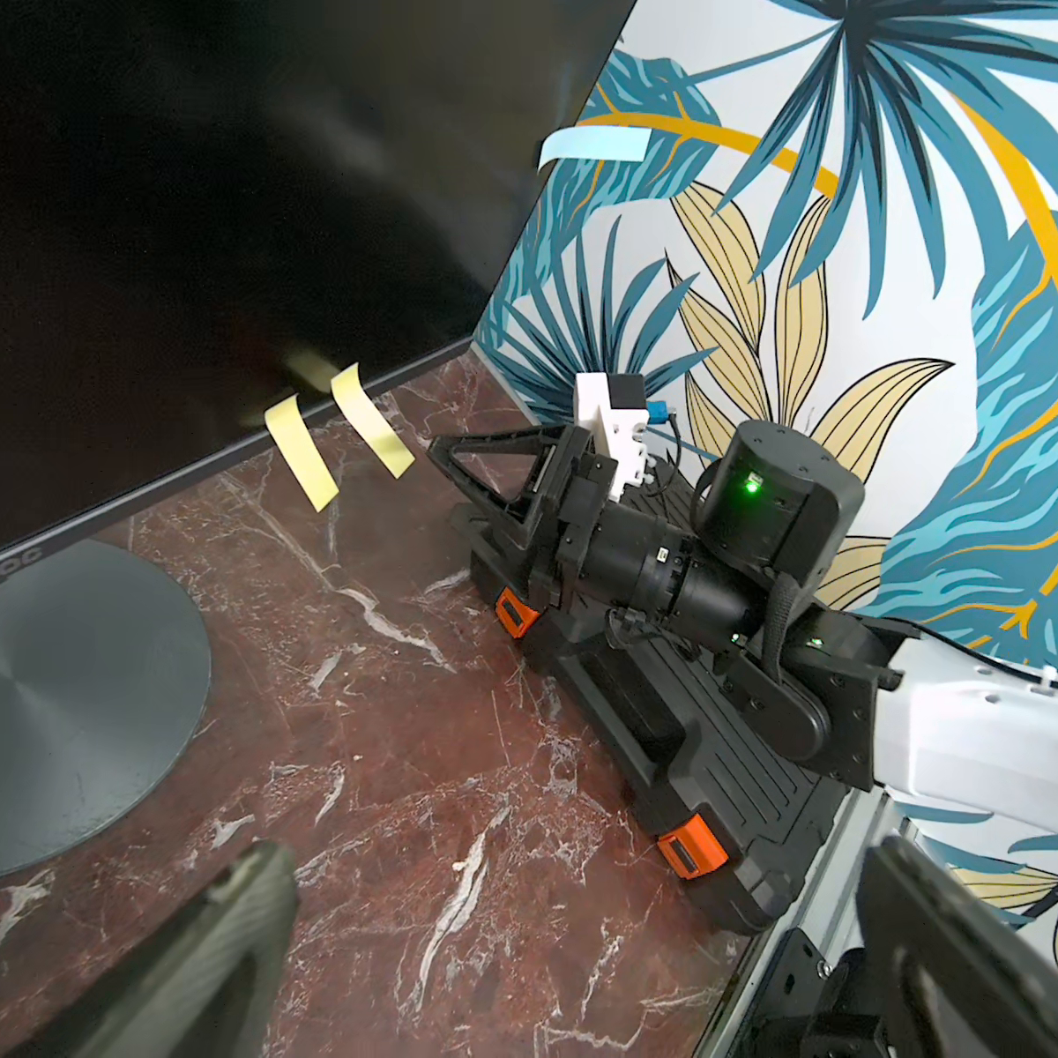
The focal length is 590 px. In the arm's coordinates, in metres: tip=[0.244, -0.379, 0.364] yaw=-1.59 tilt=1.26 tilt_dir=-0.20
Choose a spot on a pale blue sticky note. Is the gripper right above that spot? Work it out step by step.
Pale blue sticky note: at (598, 141)
Where the gripper would land: (263, 1041)
Gap right in the image ~ 0.017 m
Gap up in the image ~ 0.369 m
Image right, in the arm's axes = (cos(yaw), sin(yaw)) = (cos(-1.59), sin(-1.59)) = (-0.019, -1.000)
Image up, in the arm's axes = (-sin(yaw), cos(yaw)) = (1.000, -0.019)
Move = gap right * image right + gap up * image up = 0.017 * (-0.019, -1.000) + 0.369 * (1.000, -0.019) = (0.369, -0.024) m
Target = tip + move = (0.244, -0.379) + (0.369, -0.024) = (0.613, -0.403) m
Length of the move = sqrt(0.369**2 + (-0.024)**2) = 0.370 m
Lined up (within 0.02 m)? 0.370 >= 0.02, so no
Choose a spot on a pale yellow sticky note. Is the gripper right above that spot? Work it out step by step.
Pale yellow sticky note: at (286, 424)
Where the gripper would land: (263, 1041)
Gap right in the image ~ -0.092 m, after correcting for the viewing angle (in raw pixels, the point is right of the landing spot)
Gap up in the image ~ 0.235 m
Image right, in the arm's axes = (cos(yaw), sin(yaw)) = (cos(-1.59), sin(-1.59)) = (-0.019, -1.000)
Image up, in the arm's axes = (-sin(yaw), cos(yaw)) = (1.000, -0.019)
Move = gap right * image right + gap up * image up = -0.092 * (-0.019, -1.000) + 0.235 * (1.000, -0.019) = (0.237, 0.088) m
Target = tip + move = (0.244, -0.379) + (0.237, 0.088) = (0.481, -0.291) m
Length of the move = sqrt(0.237**2 + 0.088**2) = 0.253 m
Lined up (within 0.02 m)? 0.253 >= 0.02, so no
